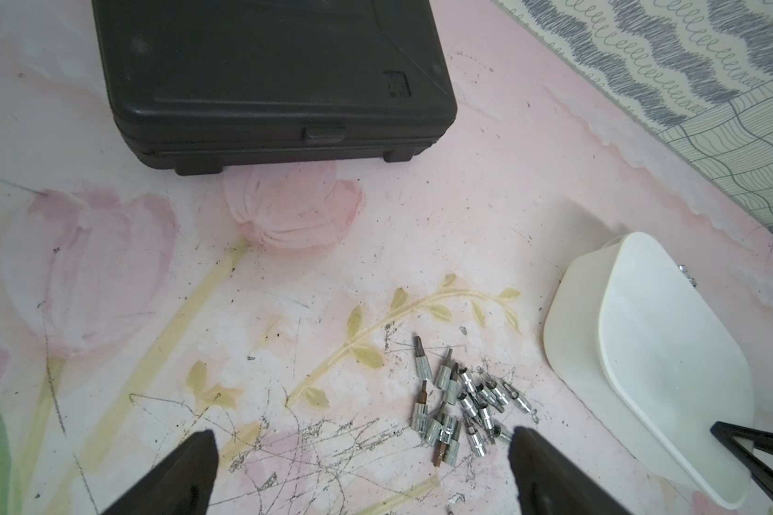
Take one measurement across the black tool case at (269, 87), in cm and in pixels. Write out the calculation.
Real span ~ 22.0 cm
Edges: (107, 87), (451, 87)
Apparent span = 451 - 107 = 344 px
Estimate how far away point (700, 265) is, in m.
0.474
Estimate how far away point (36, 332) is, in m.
0.176
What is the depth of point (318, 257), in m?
0.247
